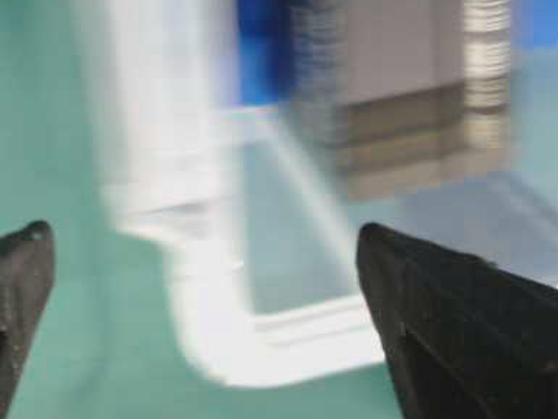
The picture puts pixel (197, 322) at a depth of 0.230 metres.
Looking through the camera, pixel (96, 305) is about 0.406 metres away.
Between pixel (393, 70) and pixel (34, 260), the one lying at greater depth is pixel (393, 70).
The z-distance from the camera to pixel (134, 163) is 0.208 metres.
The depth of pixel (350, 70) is 0.261 metres.
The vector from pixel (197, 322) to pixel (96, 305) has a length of 0.186 metres.
